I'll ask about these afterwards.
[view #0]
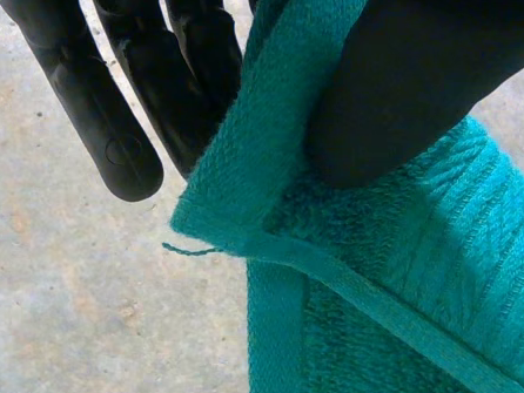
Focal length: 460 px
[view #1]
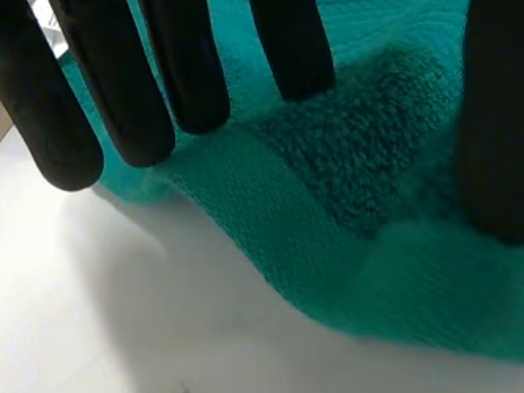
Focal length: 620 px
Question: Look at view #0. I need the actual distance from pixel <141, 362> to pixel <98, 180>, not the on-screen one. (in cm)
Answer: I get 27.9 centimetres.

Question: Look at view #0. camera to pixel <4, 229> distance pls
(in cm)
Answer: Close to 66.3 centimetres.

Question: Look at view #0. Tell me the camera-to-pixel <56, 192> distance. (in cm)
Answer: Looks like 68.8 centimetres.

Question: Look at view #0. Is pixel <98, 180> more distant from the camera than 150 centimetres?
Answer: nope

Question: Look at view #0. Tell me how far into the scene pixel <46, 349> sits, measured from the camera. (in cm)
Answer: 63.8 centimetres, roughly.

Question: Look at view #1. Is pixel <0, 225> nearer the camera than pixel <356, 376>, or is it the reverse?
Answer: Pixel <356, 376> is the nearer one.

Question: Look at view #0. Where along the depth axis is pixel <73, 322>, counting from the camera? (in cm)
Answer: 65.2 centimetres.

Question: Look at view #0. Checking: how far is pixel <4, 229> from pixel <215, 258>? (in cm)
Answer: ~31.0 centimetres

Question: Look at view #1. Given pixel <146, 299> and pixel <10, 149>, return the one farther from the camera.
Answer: That would be pixel <10, 149>.

